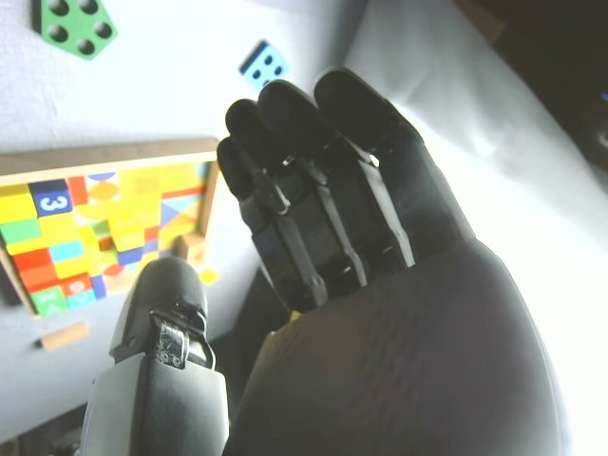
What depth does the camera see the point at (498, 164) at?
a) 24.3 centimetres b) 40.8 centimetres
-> b) 40.8 centimetres
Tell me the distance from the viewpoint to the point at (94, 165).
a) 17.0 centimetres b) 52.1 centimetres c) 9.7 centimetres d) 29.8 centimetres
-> d) 29.8 centimetres
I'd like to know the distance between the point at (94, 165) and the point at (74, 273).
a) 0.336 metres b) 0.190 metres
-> b) 0.190 metres
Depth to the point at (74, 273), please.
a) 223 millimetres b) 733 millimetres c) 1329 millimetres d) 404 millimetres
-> d) 404 millimetres
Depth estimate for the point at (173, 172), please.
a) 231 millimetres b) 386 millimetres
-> b) 386 millimetres
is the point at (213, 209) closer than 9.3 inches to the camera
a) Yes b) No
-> b) No
